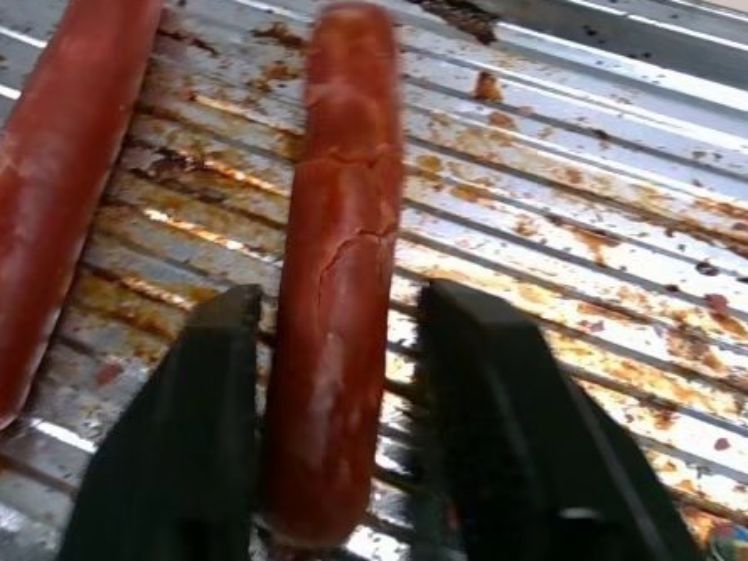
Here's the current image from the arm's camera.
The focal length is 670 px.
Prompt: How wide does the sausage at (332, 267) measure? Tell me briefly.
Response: The span of the sausage at (332, 267) from edge to edge is 1.5 centimeters.

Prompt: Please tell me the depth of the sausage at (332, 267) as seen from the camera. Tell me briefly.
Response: The distance from the camera to the sausage at (332, 267) is 9.3 centimeters.

